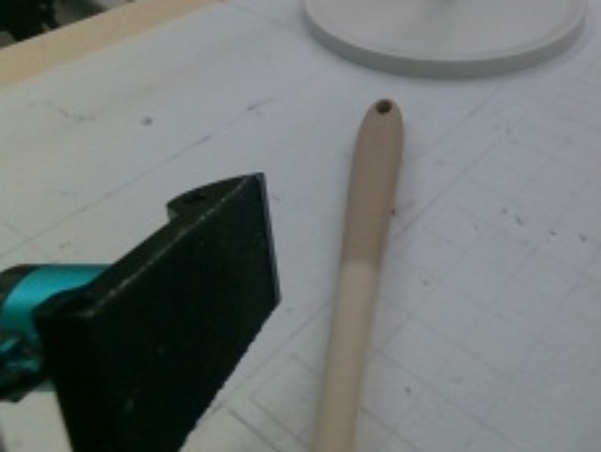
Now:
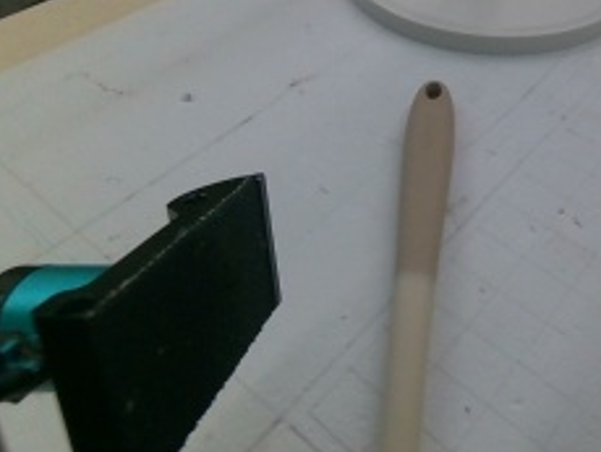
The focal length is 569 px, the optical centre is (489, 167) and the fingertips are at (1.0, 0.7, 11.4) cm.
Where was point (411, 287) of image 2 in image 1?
[354, 276]
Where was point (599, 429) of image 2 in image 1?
[537, 403]
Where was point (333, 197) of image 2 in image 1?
[284, 204]
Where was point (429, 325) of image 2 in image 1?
[373, 314]
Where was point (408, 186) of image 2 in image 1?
[356, 189]
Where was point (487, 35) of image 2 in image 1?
[437, 60]
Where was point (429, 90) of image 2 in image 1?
[380, 106]
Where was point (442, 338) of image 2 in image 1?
[385, 326]
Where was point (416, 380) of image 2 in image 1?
[357, 361]
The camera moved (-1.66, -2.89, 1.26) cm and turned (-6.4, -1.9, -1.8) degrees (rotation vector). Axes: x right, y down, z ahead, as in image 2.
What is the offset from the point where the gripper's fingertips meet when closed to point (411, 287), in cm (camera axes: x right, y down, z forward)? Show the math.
Same point in image 1: (354, 276)
Lens distortion: small
With the camera's turn undone = (354, 276) rotated by (6.4, 1.9, 1.8) degrees = (373, 207)
Parallax in y = 207 - 287 = -80 px
Pixels from centre = 207 - 167 = 40 px
Depth = (focal length * move down - pixels from centre * move ahead) / parallax = (569 * (-2.89) - 40 * 1.26) / (-80) = (-1644.41 - 50.4) / (-80) = -1694.81 / (-80) = 21.2 cm
Right of the camera = (x - centre x) * depth / focal length = (411 - 489) * 21.2 / 569 = -2.9 cm
Down from the camera = (y - centre y) * depth / focal length = (287 - 167) * 21.2 / 569 = 4.5 cm
Offset = (right, down, depth) - fingertips = (-2.9, 4.5, 21.2) - (1.0, 0.7, 11.4) = (-3.9, 3.8, 9.8) cm
Between the fingers? no
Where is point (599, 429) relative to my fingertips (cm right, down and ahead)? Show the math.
Same point in image 1: (537, 403)
Lens distortion: small
With the camera's turn undone = (537, 403) rotated by (6.4, 1.9, 1.8) degrees = (548, 334)
Parallax in y = 334 - 429 = -95 px
Pixels from centre = 334 - 167 = 167 px
Depth = (focal length * move down - pixels from centre * move ahead) / parallax = (569 * (-2.89) - 167 * 1.26) / (-95) = (-1644.41 - 210.42) / (-95) = -1854.83 / (-95) = 19.5 cm
Right of the camera = (x - centre x) * depth / focal length = (599 - 489) * 19.5 / 569 = 3.8 cm
Down from the camera = (y - centre y) * depth / focal length = (429 - 167) * 19.5 / 569 = 9.0 cm
Offset = (right, down, depth) - fingertips = (3.8, 9.0, 19.5) - (1.0, 0.7, 11.4) = (2.8, 8.3, 8.1) cm
Between the fingers? no
